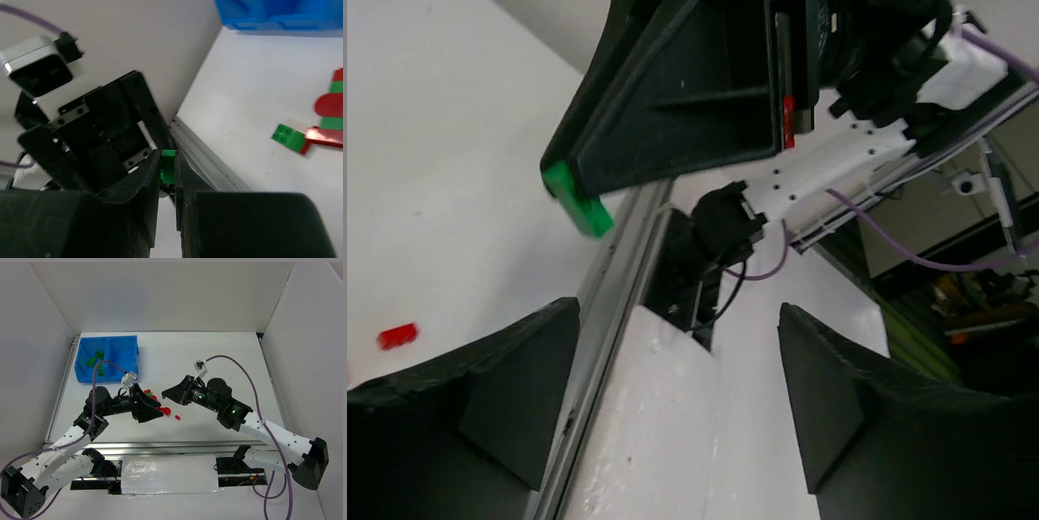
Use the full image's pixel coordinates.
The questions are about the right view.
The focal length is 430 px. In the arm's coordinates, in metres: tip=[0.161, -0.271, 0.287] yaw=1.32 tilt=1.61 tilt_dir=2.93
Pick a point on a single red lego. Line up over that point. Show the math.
Single red lego: at (397, 336)
Where the gripper would land: (452, 482)
Gap right in the image ≈ -0.078 m
Gap up in the image ≈ 0.087 m
Image right, in the arm's axes = (cos(yaw), sin(yaw)) = (cos(1.32), sin(1.32)) = (0.248, 0.969)
Image up, in the arm's axes = (-sin(yaw), cos(yaw)) = (-0.969, 0.248)
Move = gap right × image right + gap up × image up = -0.078 × (0.248, 0.969) + 0.087 × (-0.969, 0.248) = (-0.104, -0.054) m
Goal = tip + move = (0.161, -0.271) + (-0.104, -0.054) = (0.057, -0.325) m
Distance to move = √((-0.104)² + (-0.054)²) = 0.117 m
Lined up before moving (within 0.02 m)? 0.117 ≥ 0.02, so no
